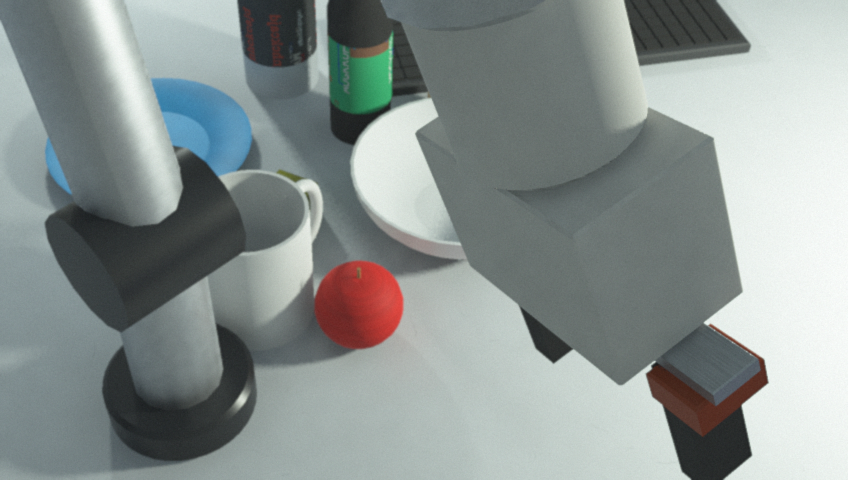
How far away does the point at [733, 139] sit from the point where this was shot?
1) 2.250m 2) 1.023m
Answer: 2
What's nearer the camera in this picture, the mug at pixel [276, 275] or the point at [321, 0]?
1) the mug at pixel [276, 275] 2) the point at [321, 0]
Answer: 1
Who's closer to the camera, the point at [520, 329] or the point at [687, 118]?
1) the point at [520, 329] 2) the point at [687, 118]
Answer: 1
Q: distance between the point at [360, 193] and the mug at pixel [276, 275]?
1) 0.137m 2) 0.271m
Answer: 1
